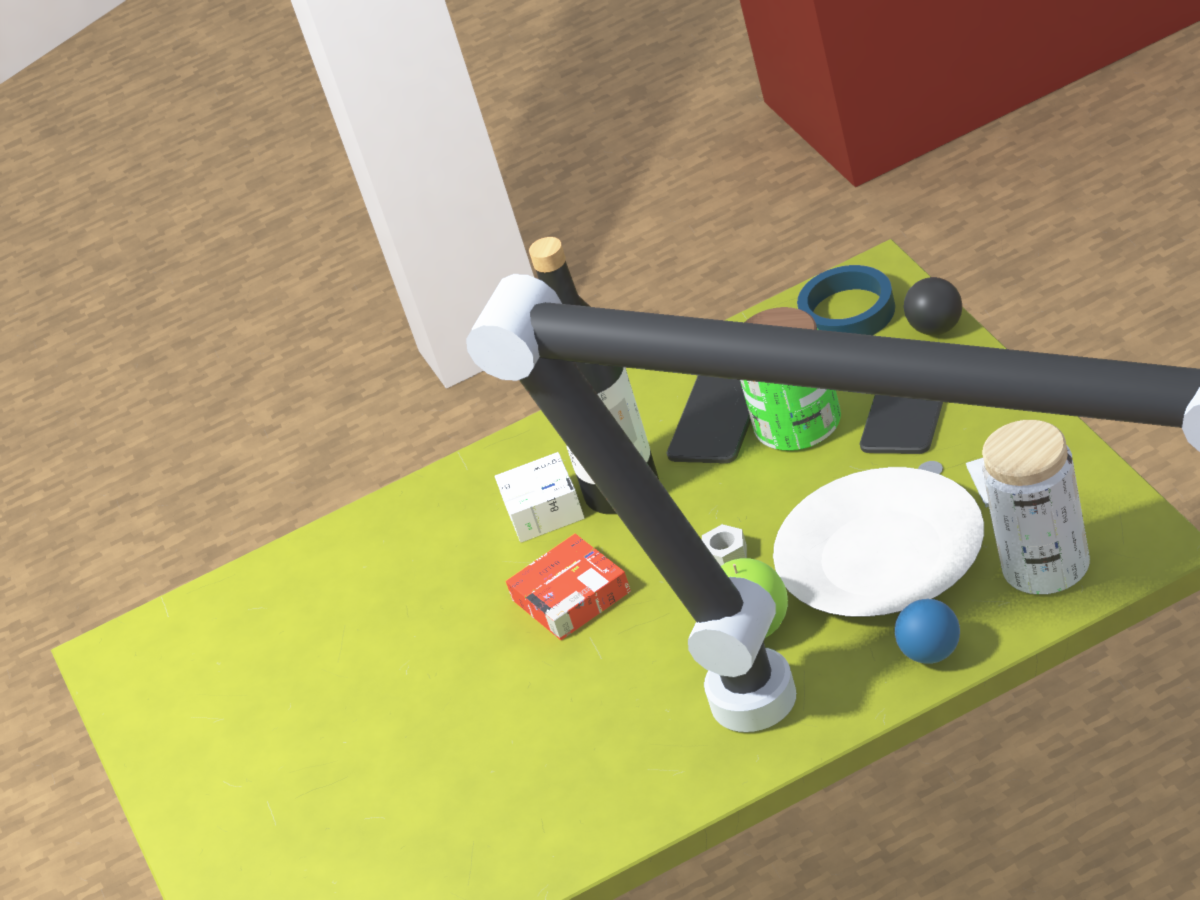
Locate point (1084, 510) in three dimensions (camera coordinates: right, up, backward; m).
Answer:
(0.443, -0.055, -2.538)

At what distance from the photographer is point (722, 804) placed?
2.38 m

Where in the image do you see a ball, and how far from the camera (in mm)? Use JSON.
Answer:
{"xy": [933, 306], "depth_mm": 2734}

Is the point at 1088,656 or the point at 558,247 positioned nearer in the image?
the point at 558,247

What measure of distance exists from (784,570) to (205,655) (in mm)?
572

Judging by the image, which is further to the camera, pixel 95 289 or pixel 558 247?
pixel 95 289

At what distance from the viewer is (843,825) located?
3.25m

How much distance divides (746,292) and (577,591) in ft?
5.02

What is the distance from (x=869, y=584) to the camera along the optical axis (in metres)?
2.53

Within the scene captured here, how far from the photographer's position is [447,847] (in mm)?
2415

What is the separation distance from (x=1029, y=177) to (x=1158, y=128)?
207mm

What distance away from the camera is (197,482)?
13.197ft

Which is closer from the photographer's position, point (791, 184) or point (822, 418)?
point (822, 418)

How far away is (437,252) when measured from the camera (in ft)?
12.82

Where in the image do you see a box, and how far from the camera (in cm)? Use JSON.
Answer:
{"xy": [539, 497], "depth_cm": 267.3}

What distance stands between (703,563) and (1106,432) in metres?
1.43

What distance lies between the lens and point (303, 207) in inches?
176.89

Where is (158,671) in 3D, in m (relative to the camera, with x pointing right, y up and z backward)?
(-0.426, -0.214, -2.677)

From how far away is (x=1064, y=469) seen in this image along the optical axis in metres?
2.39
